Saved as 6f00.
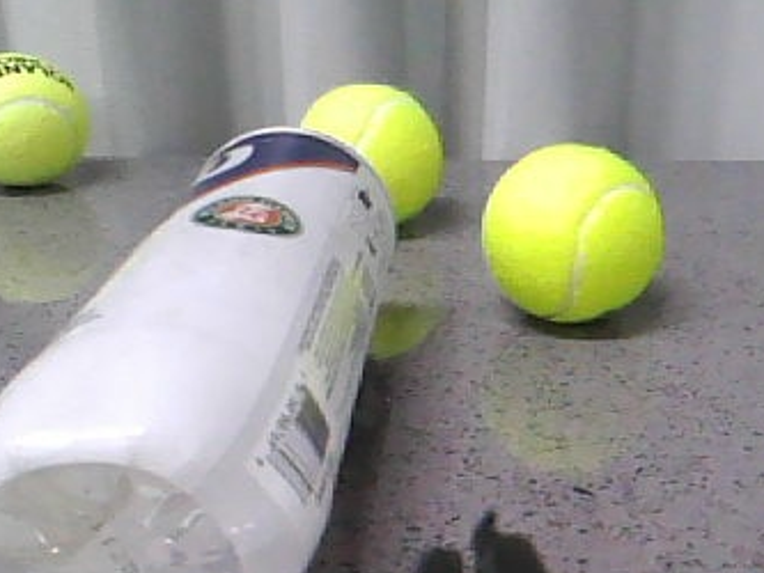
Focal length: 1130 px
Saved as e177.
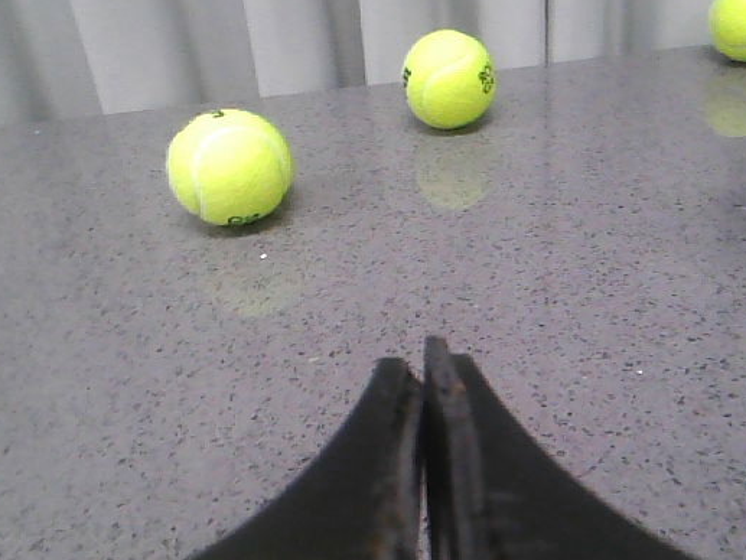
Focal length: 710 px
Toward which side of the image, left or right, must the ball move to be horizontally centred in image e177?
right
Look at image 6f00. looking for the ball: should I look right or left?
right
